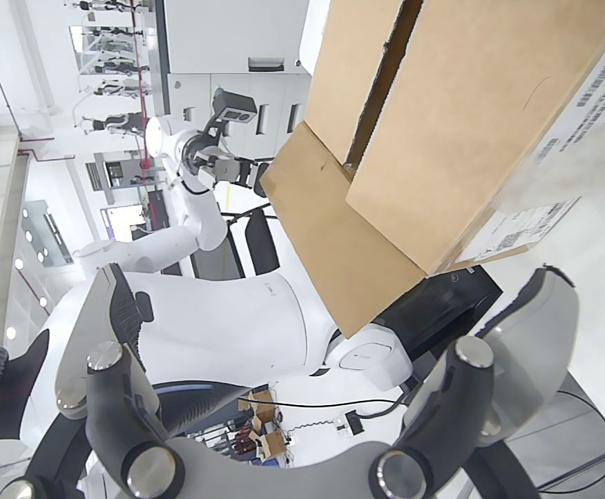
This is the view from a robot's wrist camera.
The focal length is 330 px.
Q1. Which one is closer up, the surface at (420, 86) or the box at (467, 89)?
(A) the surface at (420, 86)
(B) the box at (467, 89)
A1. B

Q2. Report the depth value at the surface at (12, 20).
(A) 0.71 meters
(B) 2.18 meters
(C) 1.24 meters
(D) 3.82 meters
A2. D

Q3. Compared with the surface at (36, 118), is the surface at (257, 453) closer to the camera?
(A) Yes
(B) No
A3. A

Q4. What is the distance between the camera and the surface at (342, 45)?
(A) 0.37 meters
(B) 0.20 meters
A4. A

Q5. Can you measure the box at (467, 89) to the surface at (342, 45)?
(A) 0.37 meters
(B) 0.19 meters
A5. B

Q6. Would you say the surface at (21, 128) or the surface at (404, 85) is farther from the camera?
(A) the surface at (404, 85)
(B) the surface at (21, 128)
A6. B

